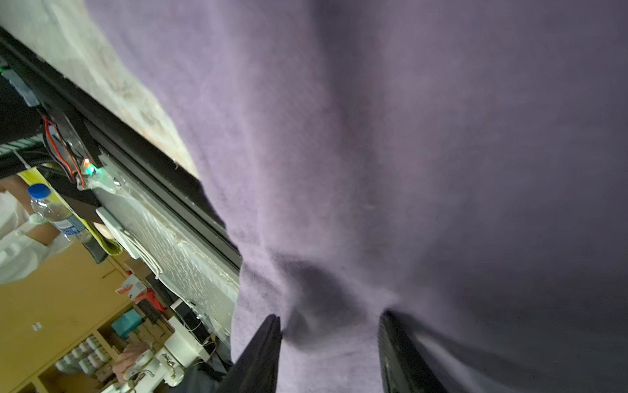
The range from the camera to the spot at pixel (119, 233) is 0.459 metres.
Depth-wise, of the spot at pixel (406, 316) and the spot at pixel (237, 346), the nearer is the spot at pixel (406, 316).
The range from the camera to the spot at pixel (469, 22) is 0.036 metres.
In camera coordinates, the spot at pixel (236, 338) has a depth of 0.155 metres.
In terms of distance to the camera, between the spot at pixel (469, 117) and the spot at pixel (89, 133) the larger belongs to the spot at pixel (89, 133).
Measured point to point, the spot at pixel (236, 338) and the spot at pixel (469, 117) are 0.172 metres apart.
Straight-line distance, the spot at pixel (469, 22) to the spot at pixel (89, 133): 0.306 metres.
